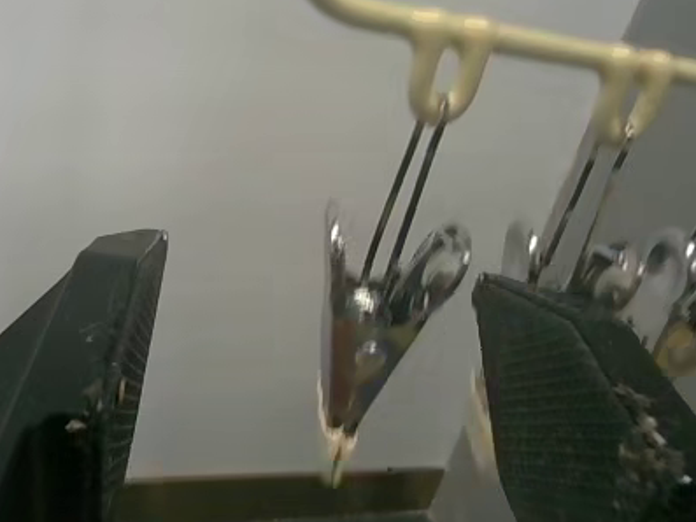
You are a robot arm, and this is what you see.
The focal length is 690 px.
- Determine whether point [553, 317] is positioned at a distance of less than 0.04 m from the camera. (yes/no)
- No
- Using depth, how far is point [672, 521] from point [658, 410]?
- 0.011 m
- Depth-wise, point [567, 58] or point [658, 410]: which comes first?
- Point [658, 410]
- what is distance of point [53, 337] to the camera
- 0.068 m
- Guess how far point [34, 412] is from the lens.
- 0.060 m
